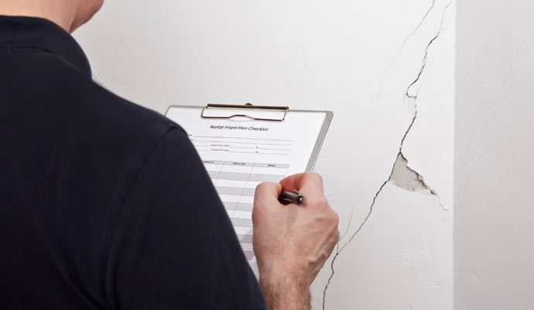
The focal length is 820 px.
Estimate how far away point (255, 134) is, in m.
1.12
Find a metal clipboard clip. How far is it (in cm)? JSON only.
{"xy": [245, 107], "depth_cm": 115.6}
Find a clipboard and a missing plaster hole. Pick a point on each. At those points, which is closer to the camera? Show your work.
Clipboard: pixel (251, 151), depth ≈ 110.8 cm
Missing plaster hole: pixel (408, 177), depth ≈ 137.8 cm
Depths: 110.8 < 137.8
Closer to the camera: clipboard
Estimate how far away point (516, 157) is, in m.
1.17
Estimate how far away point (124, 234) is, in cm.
74.3
